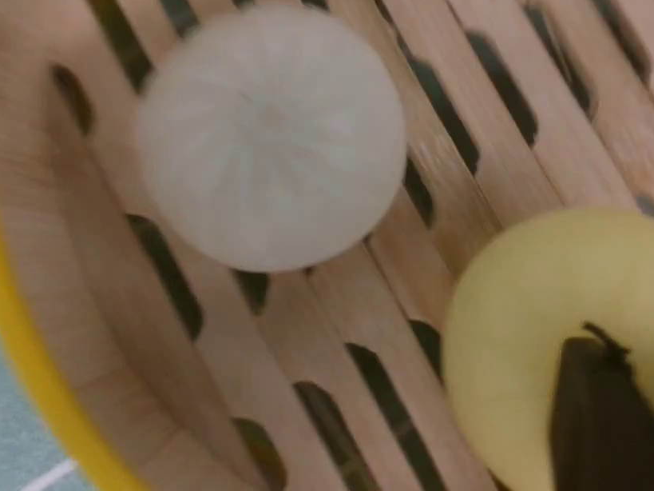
Planning a pinch grasp on the white bun at 271,136: how wide is it?
Answer: 5.0 cm.
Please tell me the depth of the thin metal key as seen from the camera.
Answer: There isn't a thin metal key in this view.
Point to a yellow bun.
Answer: 563,275
